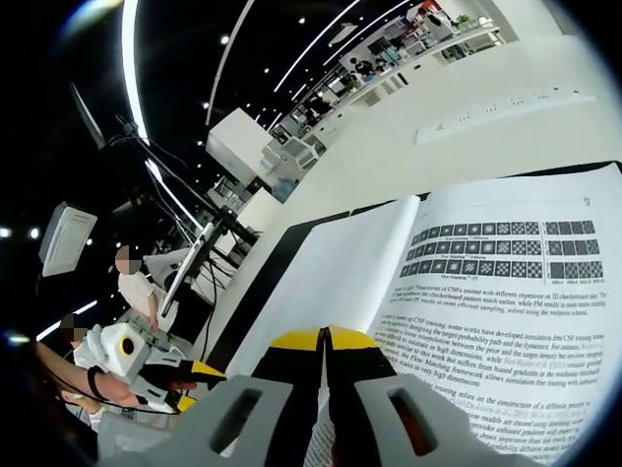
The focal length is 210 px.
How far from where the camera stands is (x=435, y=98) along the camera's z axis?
30.2 centimetres

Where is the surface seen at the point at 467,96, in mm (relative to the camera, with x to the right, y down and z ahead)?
(252, -228, 209)

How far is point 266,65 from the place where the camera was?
11.048 feet

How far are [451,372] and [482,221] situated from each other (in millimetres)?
85

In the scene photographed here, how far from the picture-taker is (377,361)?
0.226ft

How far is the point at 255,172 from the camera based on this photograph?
13.477ft

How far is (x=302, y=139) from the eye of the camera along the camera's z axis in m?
3.180

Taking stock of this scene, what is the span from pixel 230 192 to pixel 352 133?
4548 millimetres

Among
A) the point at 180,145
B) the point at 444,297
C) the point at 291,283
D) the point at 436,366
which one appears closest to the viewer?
the point at 436,366

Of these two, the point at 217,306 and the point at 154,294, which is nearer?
the point at 217,306

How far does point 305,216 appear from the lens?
38.0 cm

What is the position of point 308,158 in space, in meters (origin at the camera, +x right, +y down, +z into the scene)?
(-0.045, -1.168, 3.080)

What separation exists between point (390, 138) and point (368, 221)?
0.721ft

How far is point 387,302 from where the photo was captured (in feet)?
0.373

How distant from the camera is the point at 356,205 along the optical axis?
0.834 ft

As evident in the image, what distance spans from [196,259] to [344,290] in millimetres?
431

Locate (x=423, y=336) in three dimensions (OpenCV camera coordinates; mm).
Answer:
(54, 49, 80)

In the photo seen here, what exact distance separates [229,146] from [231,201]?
1306 millimetres

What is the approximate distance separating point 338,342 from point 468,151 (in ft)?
0.665

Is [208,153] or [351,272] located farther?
[208,153]

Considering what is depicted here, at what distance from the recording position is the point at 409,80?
4.734 ft

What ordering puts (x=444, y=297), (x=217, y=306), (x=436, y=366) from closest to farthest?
(x=436, y=366) < (x=444, y=297) < (x=217, y=306)

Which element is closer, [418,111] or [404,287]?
[404,287]
